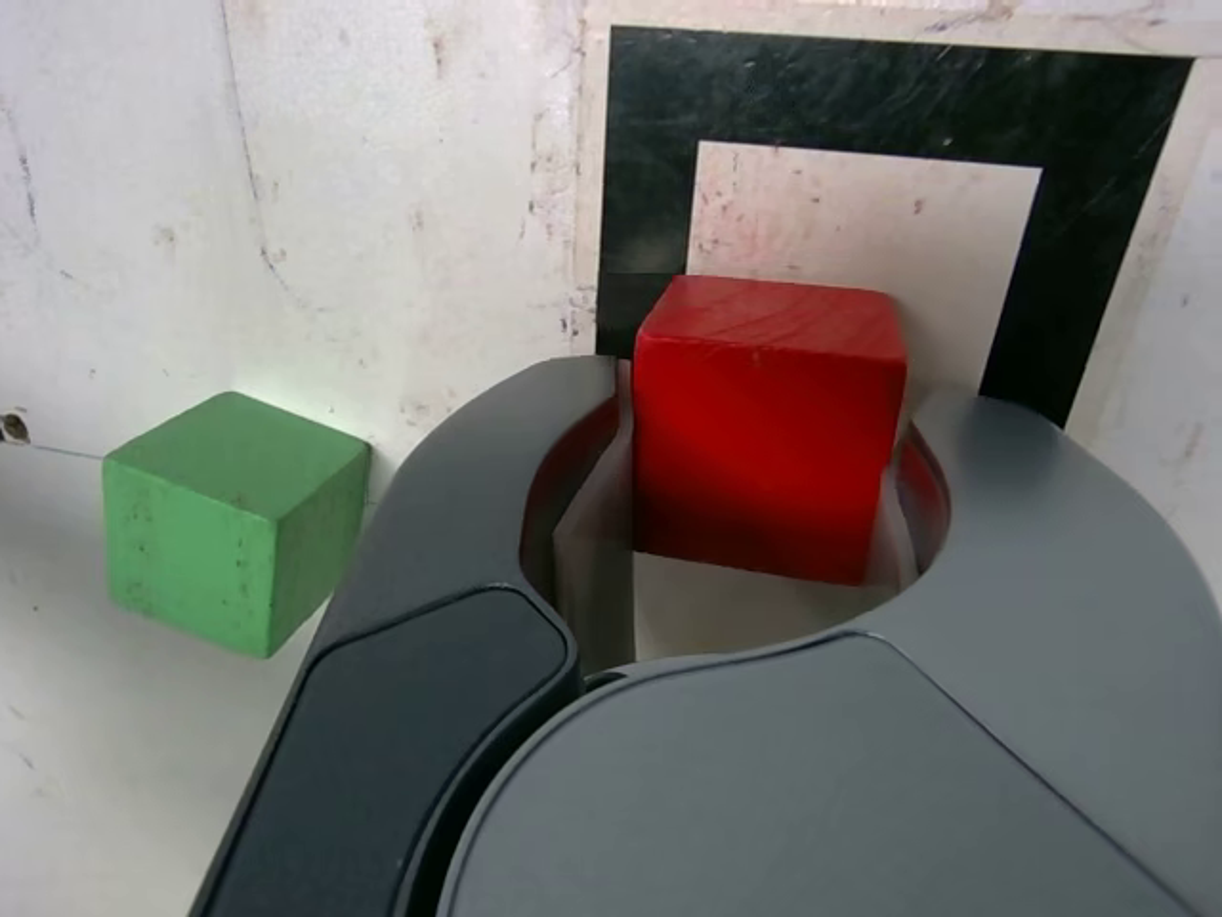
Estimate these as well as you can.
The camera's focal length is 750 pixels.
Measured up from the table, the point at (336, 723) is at 109 millimetres.
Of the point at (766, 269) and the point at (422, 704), the point at (766, 269) is lower.
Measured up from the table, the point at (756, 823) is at 114 millimetres.
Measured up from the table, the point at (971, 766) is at 108 millimetres.
